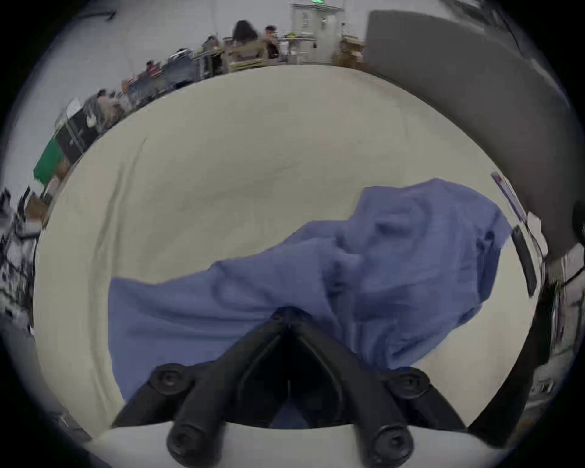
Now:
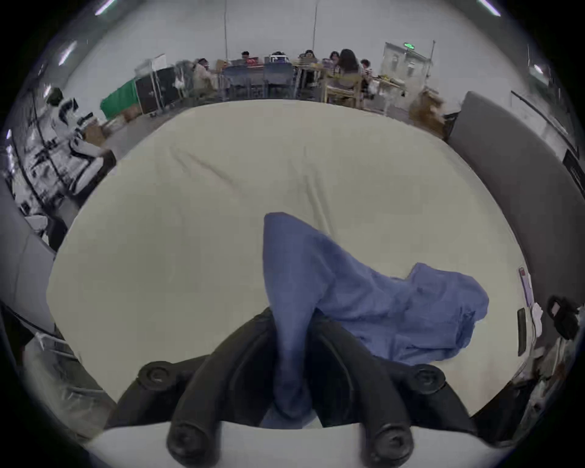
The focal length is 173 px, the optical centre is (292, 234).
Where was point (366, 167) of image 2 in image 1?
[199, 122]
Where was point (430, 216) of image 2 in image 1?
[288, 136]
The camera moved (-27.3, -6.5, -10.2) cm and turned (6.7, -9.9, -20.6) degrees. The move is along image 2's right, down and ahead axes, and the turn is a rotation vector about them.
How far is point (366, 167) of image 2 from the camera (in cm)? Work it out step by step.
Same point in image 1: (199, 122)
Lens distortion: too large to triangulate
Depth by eye ~ 45.6 cm
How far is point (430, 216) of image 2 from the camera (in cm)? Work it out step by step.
Same point in image 1: (288, 136)
Lens distortion: too large to triangulate
Depth by eye ~ 36.0 cm
